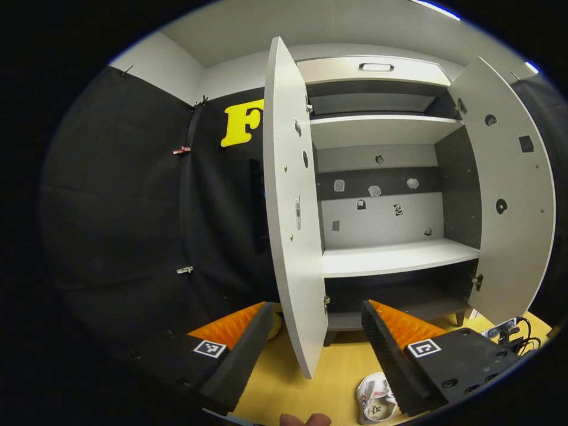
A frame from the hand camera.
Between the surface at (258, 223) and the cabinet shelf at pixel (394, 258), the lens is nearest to the cabinet shelf at pixel (394, 258).
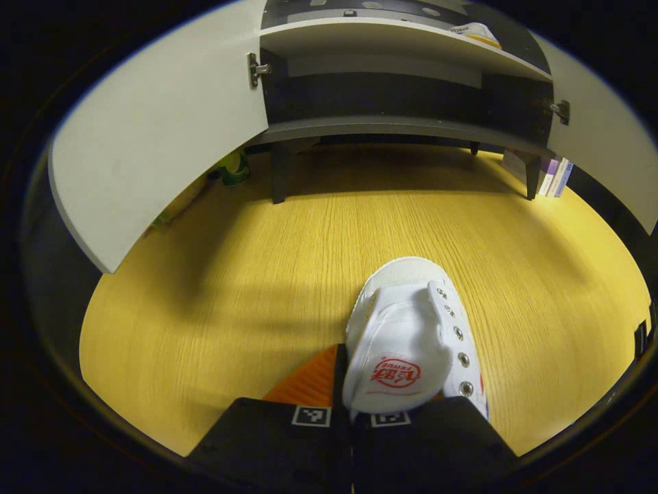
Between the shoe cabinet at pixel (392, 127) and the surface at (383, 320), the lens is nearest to the surface at (383, 320).
